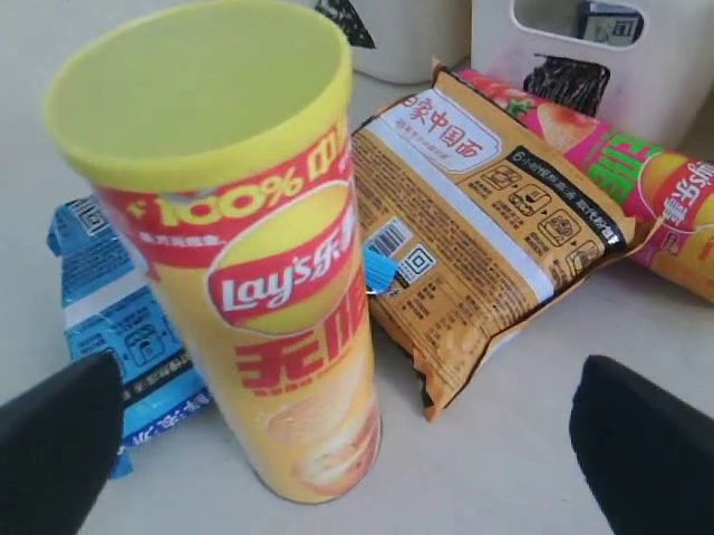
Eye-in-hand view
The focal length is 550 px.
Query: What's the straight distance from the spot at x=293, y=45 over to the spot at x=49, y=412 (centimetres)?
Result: 9
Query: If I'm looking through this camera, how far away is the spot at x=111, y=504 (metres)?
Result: 0.27
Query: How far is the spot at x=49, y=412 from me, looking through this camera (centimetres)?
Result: 9
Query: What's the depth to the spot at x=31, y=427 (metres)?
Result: 0.09
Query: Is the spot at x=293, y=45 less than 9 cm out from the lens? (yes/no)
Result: No.
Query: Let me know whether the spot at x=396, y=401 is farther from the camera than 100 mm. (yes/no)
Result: Yes.
